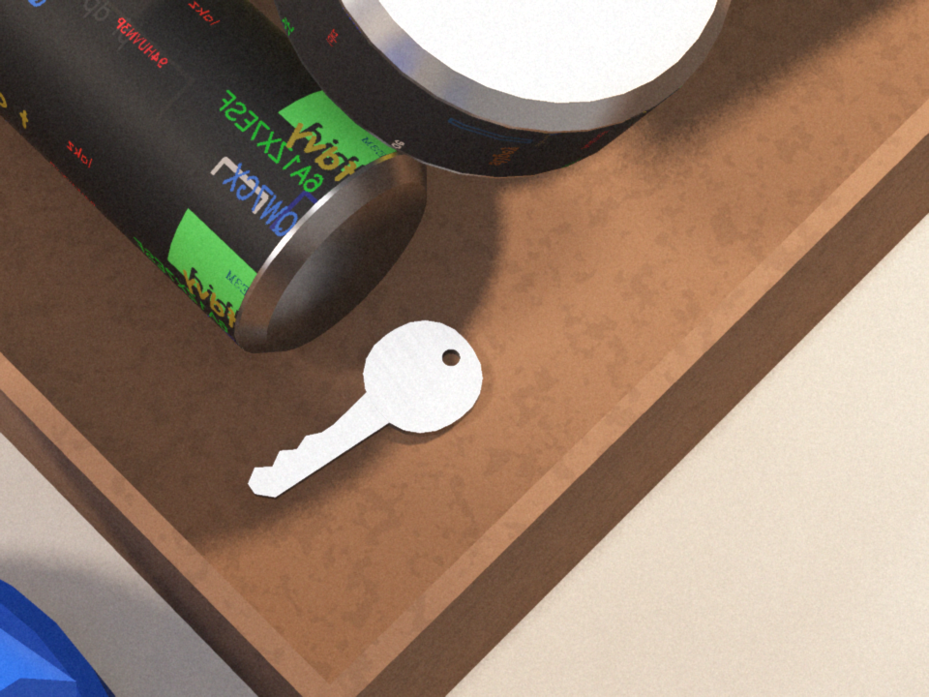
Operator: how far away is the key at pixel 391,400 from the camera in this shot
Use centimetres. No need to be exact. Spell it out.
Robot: Forty-three centimetres.
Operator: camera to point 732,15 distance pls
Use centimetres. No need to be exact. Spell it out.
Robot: Forty-six centimetres.
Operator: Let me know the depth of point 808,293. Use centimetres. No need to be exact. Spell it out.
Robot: Forty centimetres.
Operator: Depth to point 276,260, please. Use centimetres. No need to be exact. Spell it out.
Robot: Thirty-nine centimetres.
